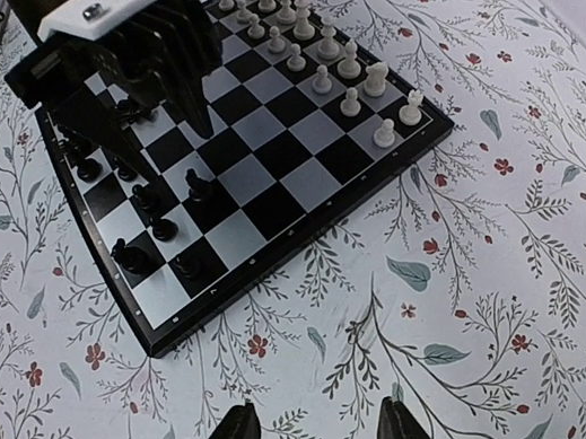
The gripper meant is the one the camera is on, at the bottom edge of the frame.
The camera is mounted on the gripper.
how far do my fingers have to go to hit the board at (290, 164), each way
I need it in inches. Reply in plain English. 0.6 inches left, 0.3 inches up and 8.0 inches forward in the hand's frame.
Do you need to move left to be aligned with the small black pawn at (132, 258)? yes
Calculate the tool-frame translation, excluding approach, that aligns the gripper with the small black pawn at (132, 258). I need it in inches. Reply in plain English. To line the gripper up with the small black pawn at (132, 258) in its own frame, it should move 4.7 inches left and 1.4 inches down.
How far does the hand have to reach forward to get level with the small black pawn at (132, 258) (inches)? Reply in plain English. About 5.6 inches along the axis.
